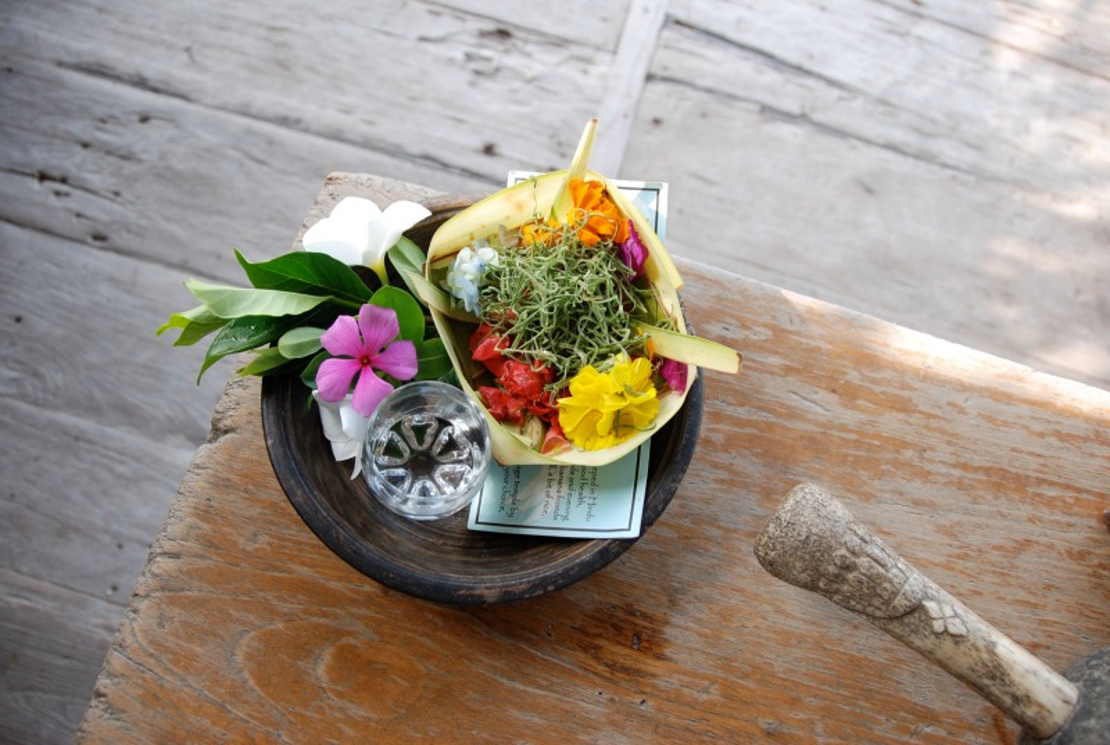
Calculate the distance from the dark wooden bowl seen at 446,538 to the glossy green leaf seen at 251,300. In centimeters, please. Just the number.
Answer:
14.6
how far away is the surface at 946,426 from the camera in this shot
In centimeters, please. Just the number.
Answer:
68.3
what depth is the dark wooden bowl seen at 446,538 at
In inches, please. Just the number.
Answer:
25.0
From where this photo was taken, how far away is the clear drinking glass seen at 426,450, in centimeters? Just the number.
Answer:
65.2
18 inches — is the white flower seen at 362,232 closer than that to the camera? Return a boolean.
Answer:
False
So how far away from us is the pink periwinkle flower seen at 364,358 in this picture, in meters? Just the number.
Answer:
0.594
